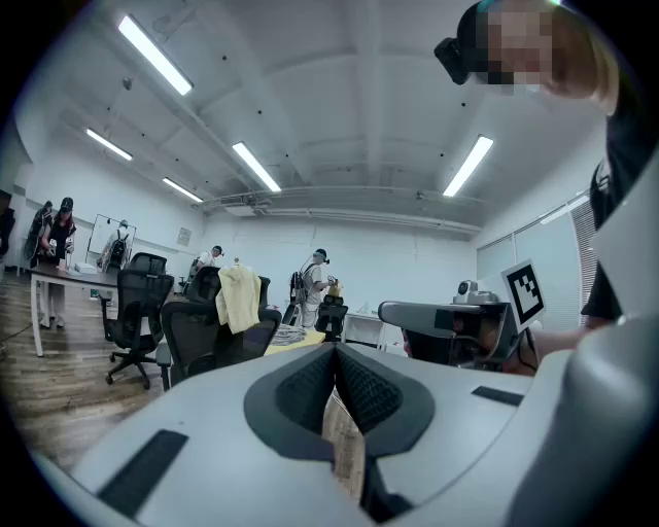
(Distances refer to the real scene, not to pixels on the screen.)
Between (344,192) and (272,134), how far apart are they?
2006mm

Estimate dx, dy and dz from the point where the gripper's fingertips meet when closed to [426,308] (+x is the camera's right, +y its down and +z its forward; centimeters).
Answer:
(8.4, -1.2, 2.1)

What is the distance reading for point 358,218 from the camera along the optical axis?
3352mm

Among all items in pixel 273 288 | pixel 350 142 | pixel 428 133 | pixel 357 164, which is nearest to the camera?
pixel 428 133

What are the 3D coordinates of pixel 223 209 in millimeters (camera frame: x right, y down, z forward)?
(-3728, -1945, 4682)

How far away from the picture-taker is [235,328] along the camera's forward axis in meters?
0.457

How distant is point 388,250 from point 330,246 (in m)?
1.389

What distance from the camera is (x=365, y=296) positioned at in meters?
3.392

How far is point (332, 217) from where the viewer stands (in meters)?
3.506

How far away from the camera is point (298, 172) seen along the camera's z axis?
3201 millimetres

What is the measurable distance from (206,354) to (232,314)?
287 millimetres

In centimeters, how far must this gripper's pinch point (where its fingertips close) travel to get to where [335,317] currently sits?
268.7

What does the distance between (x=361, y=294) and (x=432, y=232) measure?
228.5 centimetres

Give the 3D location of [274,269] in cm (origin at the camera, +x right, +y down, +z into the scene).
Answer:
(-145.1, 12.0, 392.0)

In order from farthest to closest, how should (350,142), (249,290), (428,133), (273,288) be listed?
(273,288), (350,142), (428,133), (249,290)

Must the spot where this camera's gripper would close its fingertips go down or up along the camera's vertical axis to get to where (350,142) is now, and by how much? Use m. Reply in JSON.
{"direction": "up", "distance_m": 2.319}

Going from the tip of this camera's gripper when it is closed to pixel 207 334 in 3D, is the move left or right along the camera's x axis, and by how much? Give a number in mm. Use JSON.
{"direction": "left", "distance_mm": 491}

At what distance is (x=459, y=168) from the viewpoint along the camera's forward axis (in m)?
1.483

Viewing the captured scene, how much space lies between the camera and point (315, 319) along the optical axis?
2537 millimetres

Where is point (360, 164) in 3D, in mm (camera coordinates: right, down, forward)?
(650, -2124, 2913)

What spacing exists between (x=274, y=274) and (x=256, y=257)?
0.755 m

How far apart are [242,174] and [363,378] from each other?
14.685 ft

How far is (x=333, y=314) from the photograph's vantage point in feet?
8.672

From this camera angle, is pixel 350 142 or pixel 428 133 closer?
pixel 428 133

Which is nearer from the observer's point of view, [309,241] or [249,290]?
[249,290]

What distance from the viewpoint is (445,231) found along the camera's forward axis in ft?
10.590

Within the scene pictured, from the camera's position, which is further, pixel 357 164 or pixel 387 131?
pixel 357 164
